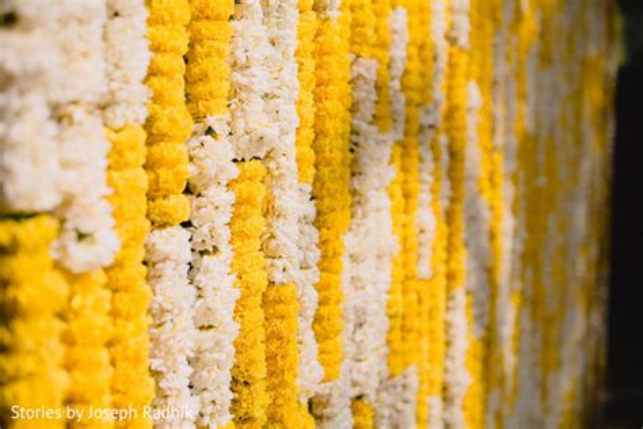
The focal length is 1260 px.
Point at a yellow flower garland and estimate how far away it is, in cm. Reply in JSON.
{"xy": [331, 182], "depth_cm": 199.9}
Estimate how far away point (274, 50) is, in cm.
184.9
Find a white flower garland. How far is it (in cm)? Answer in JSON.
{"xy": [369, 239], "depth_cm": 210.3}
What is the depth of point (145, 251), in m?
1.632
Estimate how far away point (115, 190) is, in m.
1.566
